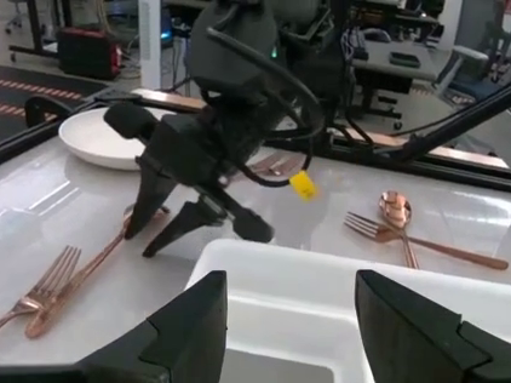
<question>Pulled directly away from the camera, would the spoon at (395,205) lead the way ahead of the fork at (47,286)?</question>
<answer>Yes.</answer>
<question>If a push sent the spoon at (395,205) sliding toward the fork at (47,286), which direction would it head from the camera's viewpoint, right or left?</question>
<answer>Left.</answer>
<question>If I crop the image to keep only what lies right of the gripper, will the fork at (47,286) still be in the crop?</question>
<answer>No.</answer>
<question>Which way, left or right, is the wrong direction to pan the camera to centre the spoon at (395,205)?</question>
<answer>Left.</answer>
